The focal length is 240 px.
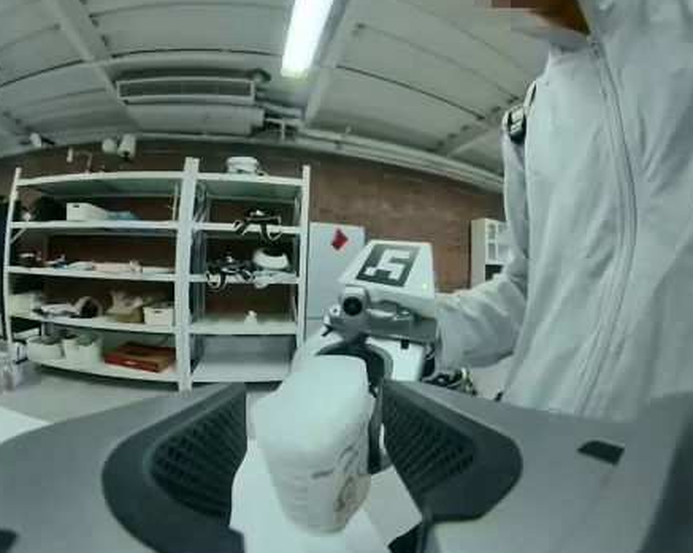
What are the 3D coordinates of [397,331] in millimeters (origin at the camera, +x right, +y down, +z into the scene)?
(45, 49, 208)

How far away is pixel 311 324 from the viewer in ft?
7.147

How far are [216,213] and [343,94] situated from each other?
6.156 feet

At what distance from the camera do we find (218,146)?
91.10 inches

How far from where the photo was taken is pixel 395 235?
3.200 metres

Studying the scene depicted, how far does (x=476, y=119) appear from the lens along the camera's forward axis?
96.53 inches

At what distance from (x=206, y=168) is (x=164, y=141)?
0.647 meters

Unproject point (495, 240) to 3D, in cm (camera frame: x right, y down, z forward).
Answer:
(251.0, -58.7, 374.2)

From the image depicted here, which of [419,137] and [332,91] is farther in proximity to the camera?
[419,137]

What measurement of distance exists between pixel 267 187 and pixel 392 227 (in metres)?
1.757

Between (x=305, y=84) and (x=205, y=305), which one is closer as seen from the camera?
(x=305, y=84)

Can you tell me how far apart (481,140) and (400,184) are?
134.1 cm

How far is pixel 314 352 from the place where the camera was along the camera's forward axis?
210mm

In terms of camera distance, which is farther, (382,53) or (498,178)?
(498,178)

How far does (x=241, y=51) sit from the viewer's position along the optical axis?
4.732ft

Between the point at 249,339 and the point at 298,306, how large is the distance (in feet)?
2.836

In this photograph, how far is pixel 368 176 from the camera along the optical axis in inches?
119.61

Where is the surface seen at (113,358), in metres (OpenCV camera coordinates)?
(-2.106, 0.799, 1.561)

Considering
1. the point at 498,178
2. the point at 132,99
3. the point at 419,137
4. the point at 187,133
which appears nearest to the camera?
the point at 132,99

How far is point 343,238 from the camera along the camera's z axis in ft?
7.350

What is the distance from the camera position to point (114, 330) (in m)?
1.868

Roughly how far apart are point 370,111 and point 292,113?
2.990ft

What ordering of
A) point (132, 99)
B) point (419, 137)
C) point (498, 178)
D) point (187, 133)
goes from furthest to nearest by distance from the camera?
point (498, 178)
point (419, 137)
point (187, 133)
point (132, 99)
